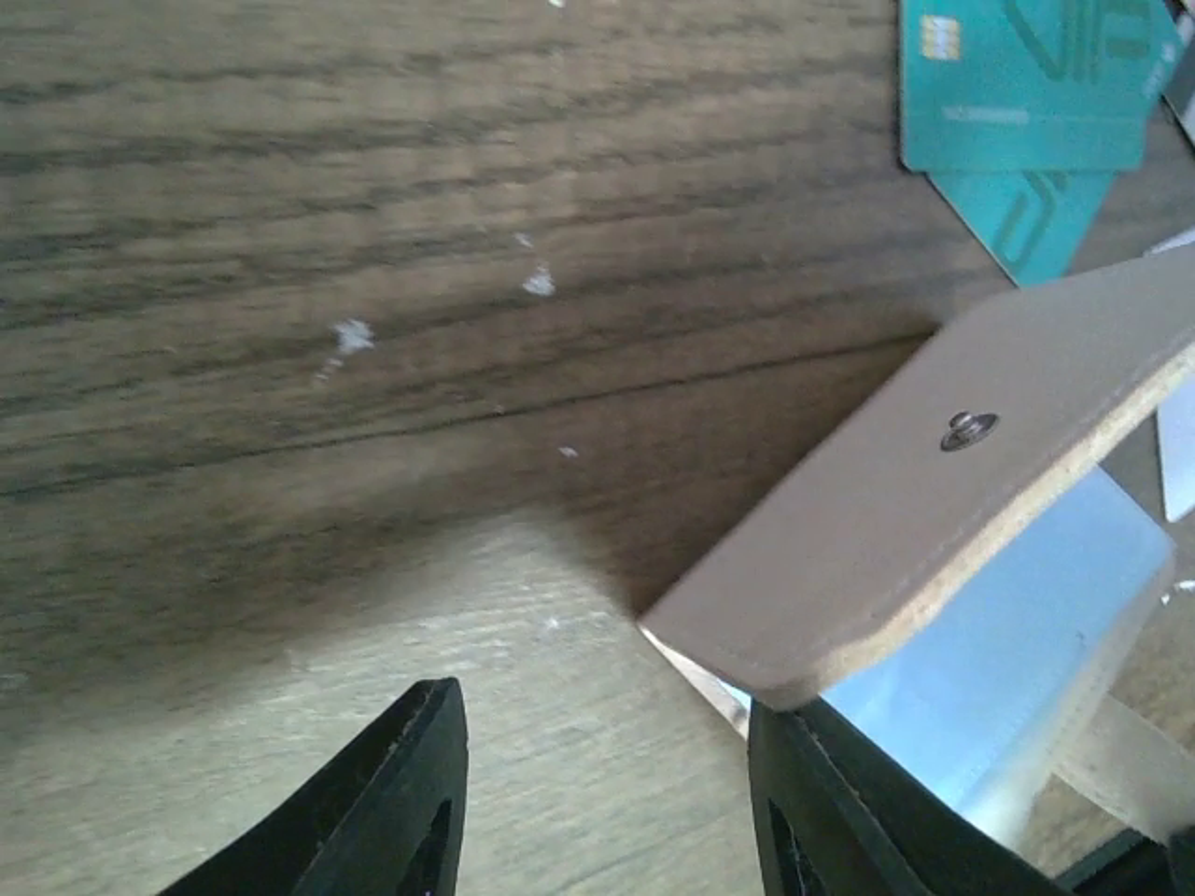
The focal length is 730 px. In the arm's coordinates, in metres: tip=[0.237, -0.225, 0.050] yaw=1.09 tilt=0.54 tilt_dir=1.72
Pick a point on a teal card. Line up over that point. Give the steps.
Teal card: pixel (1014, 84)
Spot straight below the gripper: (504, 617)
Error right in the image: about 0.126 m
Error up in the image: about 0.111 m
Image right, in the arm's axes = (cos(yaw), sin(yaw)) = (cos(1.09), sin(1.09)) = (0.462, 0.887)
Image up, in the arm's axes = (-sin(yaw), cos(yaw)) = (-0.887, 0.462)
Move = error right * image right + error up * image up = 0.126 * (0.462, 0.887) + 0.111 * (-0.887, 0.462) = (-0.040, 0.163) m
Target = tip + move = (0.237, -0.225) + (-0.040, 0.163) = (0.197, -0.062) m
Length of the move = sqrt((-0.040)^2 + 0.163^2) = 0.168 m
Lined up already (within 0.02 m)? 0.168 >= 0.02, so no
